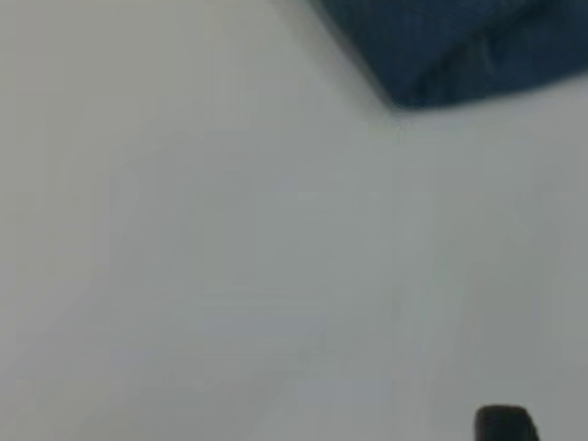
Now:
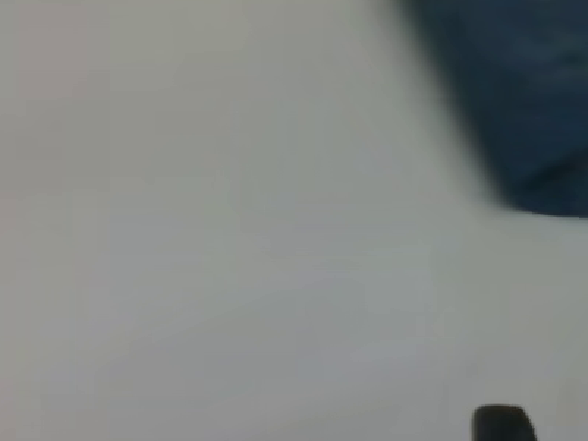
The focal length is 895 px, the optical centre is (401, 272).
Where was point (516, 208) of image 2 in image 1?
[405, 109]
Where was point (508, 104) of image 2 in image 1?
[376, 6]
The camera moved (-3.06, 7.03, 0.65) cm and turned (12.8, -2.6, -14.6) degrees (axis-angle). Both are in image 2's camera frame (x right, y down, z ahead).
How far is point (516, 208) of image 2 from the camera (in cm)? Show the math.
Match in image 1: (405, 109)
Lens distortion: small
Without the rotation = (405, 109) rotated by (-12.8, 2.6, 14.6) degrees = (460, 320)
Disparity in y = 320 - 208 = 112 px
Pixels from centre = 320 - 272 = 48 px
Depth = (focal length × move down - pixels from centre × move ahead) / disparity = (895 × 7.03 - 48 × 0.65) / 112 = (6291.85 - 31.2) / 112 = 6260.65 / 112 = 55.9 cm
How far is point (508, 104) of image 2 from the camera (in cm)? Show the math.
Match in image 1: (376, 6)
Lens distortion: small
Without the rotation = (376, 6) rotated by (-12.8, 2.6, 14.6) degrees = (457, 218)
Disparity in y = 218 - 104 = 114 px
Pixels from centre = 218 - 272 = -54 px
Depth = (focal length × move down - pixels from centre × move ahead) / disparity = (895 × 7.03 - (-54) × 0.65) / 114 = (6291.85 - (-35.1)) / 114 = 6326.95 / 114 = 55.5 cm
